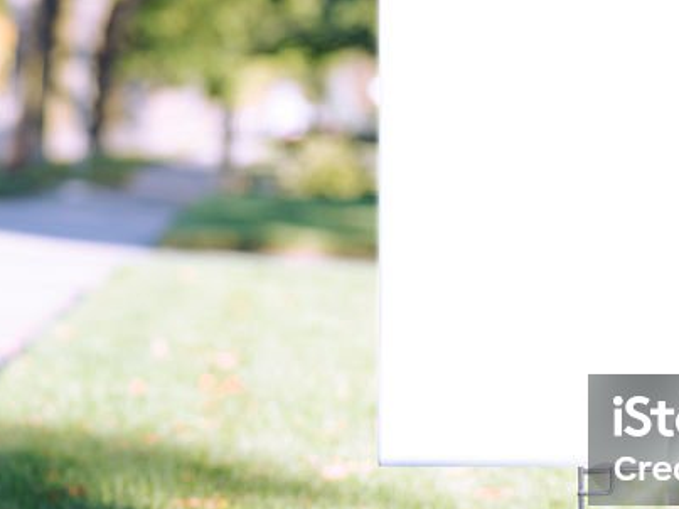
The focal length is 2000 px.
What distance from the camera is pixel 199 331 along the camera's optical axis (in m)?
11.4

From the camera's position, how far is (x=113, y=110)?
4900 cm

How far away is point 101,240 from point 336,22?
716 cm

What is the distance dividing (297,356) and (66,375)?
60.2 inches

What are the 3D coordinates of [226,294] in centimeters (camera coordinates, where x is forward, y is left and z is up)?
(1367, 77, -27)

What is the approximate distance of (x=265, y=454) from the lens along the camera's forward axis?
7707mm

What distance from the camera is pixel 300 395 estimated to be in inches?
363

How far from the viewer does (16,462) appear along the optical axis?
7.18 meters

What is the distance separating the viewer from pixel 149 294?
1344 centimetres

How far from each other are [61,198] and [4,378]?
1759cm

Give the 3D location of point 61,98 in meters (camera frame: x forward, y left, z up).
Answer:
(37.54, 5.19, 2.91)

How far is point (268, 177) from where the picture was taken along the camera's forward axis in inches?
1304

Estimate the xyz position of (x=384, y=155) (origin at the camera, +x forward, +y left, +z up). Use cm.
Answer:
(395, -9, 19)

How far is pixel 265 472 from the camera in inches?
289

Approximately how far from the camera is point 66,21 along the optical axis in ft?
166

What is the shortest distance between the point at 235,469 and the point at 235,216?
46.9 feet

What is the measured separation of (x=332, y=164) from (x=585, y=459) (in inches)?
960
